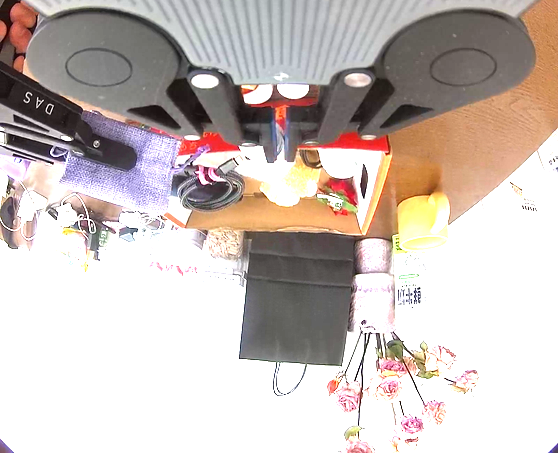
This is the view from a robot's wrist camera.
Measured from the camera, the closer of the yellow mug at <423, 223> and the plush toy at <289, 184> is the plush toy.
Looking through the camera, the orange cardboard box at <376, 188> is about 26.4 cm away.
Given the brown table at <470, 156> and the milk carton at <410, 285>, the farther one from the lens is the milk carton.
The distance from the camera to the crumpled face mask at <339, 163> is 24.5 cm.
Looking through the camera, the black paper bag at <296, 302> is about 59.5 cm away.
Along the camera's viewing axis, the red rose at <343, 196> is 37.9 cm out.
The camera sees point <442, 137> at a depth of 26.6 cm.
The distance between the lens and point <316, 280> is 61.1 cm.
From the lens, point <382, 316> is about 55.4 cm away.
